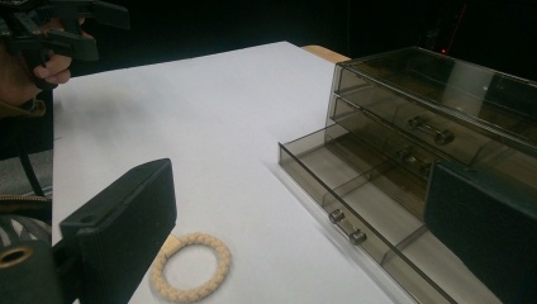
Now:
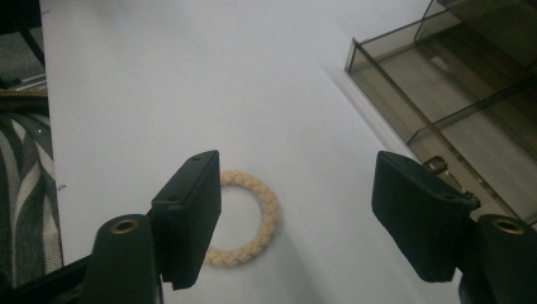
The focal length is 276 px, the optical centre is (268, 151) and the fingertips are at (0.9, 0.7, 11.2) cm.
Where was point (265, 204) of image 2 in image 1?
[219, 253]
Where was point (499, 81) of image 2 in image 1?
[374, 160]
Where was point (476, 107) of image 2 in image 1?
[364, 178]
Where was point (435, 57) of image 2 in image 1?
[338, 152]
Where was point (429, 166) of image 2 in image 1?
[332, 215]
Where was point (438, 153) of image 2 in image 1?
[338, 208]
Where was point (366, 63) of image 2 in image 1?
[290, 158]
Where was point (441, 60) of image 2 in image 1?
[342, 153]
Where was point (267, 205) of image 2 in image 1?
[221, 254]
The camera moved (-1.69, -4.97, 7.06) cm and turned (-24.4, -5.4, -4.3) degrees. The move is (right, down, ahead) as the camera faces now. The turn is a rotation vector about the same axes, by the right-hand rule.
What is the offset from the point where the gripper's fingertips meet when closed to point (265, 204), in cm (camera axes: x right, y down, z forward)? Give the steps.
Match in image 1: (219, 253)
Lens distortion: small
Without the rotation = (219, 253) rotated by (24.4, 5.4, 4.3) degrees = (245, 128)
Disparity in y = 128 − 204 = -76 px
Pixels from centre = 128 − 151 = -23 px
Depth = (focal length × move down − pixels from centre × move ahead) / disparity = (276 × (-4.97) − (-23) × 7.06) / (-76) = (-1371.72 − (-162.38)) / (-76) = -1209.34 / (-76) = 15.9 cm
Right of the camera = (x − centre x) × depth / focal length = (265 − 268) × 15.9 / 276 = -0.2 cm
Down from the camera = (y − centre y) × depth / focal length = (204 − 151) × 15.9 / 276 = 3.1 cm
Offset = (right, down, depth) − fingertips = (-0.2, 3.1, 15.9) − (0.9, 0.7, 11.2) = (-1.1, 2.4, 4.7) cm
If I closed now, would that point be between the fingertips? no
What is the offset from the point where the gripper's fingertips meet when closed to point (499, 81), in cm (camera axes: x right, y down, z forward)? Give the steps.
Match in image 1: (374, 160)
Lens distortion: small
Without the rotation = (374, 160) rotated by (24.4, 5.4, 4.3) degrees = (419, 45)
Disparity in x = 419 − 499 = -80 px
Pixels from centre = 419 − 268 = 151 px
Depth = (focal length × move right − pixels from centre × move ahead) / disparity = (276 × (-1.69) − 151 × 7.06) / (-80) = (-466.44 − 1066.06) / (-80) = -1532.5 / (-80) = 19.2 cm
Right of the camera ≈ 16.3 cm
Down from the camera ≈ -4.9 cm
Offset = (right, down, depth) − fingertips = (16.3, -4.9, 19.2) − (0.9, 0.7, 11.2) = (15.4, -5.6, 8.0) cm
If I closed now, would that point be between the fingertips? no
